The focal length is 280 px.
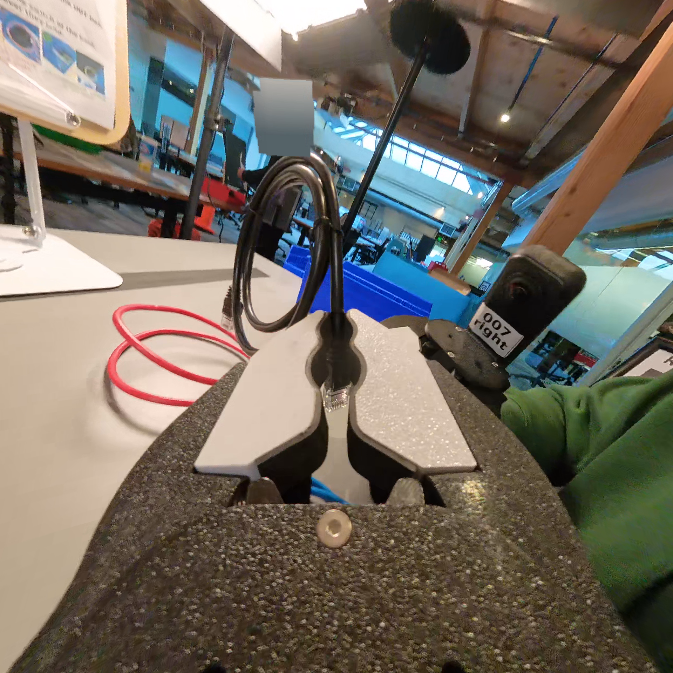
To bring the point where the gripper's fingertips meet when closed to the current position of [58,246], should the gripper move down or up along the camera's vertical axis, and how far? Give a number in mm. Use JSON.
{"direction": "up", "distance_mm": 111}

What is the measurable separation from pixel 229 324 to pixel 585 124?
5.221m

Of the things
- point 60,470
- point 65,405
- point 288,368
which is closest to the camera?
point 288,368

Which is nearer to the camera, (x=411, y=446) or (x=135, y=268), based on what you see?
(x=411, y=446)

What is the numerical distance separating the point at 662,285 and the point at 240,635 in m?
4.063

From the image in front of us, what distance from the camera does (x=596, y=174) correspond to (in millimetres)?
1373

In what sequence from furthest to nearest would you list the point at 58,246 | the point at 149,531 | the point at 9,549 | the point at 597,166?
the point at 597,166
the point at 58,246
the point at 9,549
the point at 149,531

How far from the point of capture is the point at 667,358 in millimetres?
586

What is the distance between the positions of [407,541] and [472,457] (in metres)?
0.027

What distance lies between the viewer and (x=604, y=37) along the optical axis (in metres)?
2.628

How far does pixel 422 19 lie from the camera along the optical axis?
1186mm

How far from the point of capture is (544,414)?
0.361 m

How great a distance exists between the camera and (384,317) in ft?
1.755

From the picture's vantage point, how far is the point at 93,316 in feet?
0.973

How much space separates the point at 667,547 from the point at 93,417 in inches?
16.68

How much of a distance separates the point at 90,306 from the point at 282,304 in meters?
0.298

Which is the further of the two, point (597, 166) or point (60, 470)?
point (597, 166)

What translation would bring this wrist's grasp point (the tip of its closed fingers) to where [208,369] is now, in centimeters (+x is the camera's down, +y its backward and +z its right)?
(4.6, -15.8, -13.6)

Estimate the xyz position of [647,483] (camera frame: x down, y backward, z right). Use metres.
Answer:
(0.126, -0.242, 0.267)

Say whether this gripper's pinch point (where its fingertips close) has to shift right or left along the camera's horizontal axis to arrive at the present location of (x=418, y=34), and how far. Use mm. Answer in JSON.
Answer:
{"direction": "right", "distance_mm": 368}

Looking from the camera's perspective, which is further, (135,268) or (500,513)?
(135,268)

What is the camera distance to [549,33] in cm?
281.6

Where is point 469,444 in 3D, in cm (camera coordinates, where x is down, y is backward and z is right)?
(2.6, -6.8, 3.2)

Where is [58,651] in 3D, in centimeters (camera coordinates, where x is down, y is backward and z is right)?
(4.4, -4.0, -3.9)

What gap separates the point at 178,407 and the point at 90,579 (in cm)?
21.9

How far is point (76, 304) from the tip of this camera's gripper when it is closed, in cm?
31.9

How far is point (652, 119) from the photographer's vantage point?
4.168 feet
